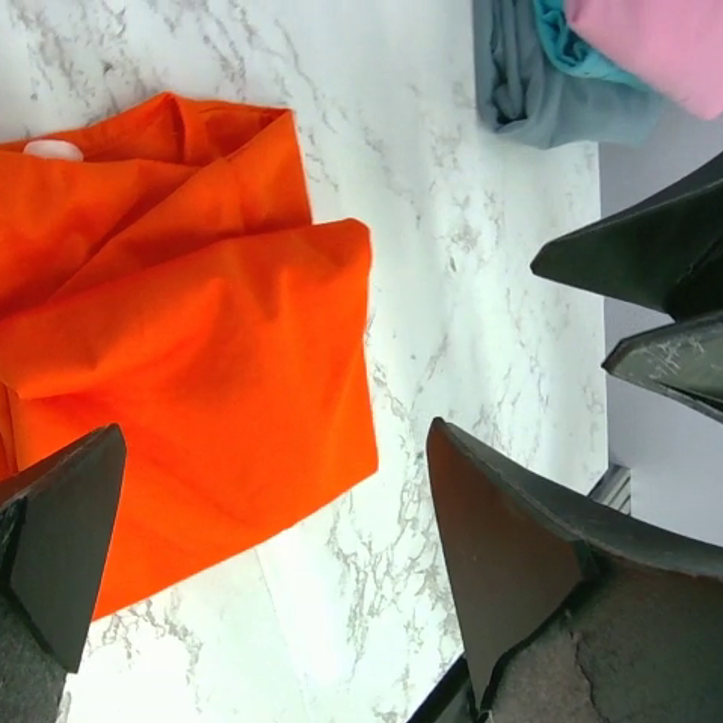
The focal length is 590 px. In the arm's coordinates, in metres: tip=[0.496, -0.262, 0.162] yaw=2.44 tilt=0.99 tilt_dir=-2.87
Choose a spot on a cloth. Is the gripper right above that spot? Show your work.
Cloth: pixel (151, 287)
Spot straight below the gripper: (99, 388)
Offset right in the picture ≈ 0.027 m
Offset up in the picture ≈ 0.039 m
Picture right, in the arm's axes = (cos(yaw), sin(yaw)) = (cos(2.44), sin(2.44)) = (-0.764, 0.645)
Picture up, in the arm's axes = (-sin(yaw), cos(yaw)) = (-0.645, -0.764)
Move = offset right × picture right + offset up × picture up = 0.027 × (-0.764, 0.645) + 0.039 × (-0.645, -0.764) = (-0.046, -0.012) m
Target = tip + move = (0.496, -0.262) + (-0.046, -0.012) = (0.450, -0.274) m
Distance to move = √((-0.046)² + (-0.012)²) = 0.048 m
Lined up (within 0.02 m)? 0.048 ≥ 0.02, so no
